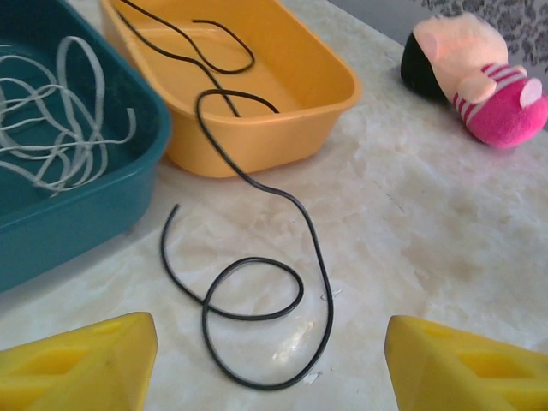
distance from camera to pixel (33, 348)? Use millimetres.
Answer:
Its depth is about 70 mm.
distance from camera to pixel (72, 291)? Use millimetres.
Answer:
Its depth is about 178 mm.
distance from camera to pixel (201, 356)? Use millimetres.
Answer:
Its depth is about 174 mm.
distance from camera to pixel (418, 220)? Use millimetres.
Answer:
Its depth is about 279 mm.
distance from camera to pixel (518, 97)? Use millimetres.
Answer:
Its depth is about 336 mm.
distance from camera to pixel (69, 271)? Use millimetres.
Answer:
Its depth is about 184 mm.
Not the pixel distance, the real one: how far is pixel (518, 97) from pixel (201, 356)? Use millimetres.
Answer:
Looks like 379 mm.
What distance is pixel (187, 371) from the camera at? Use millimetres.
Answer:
Estimated at 168 mm.
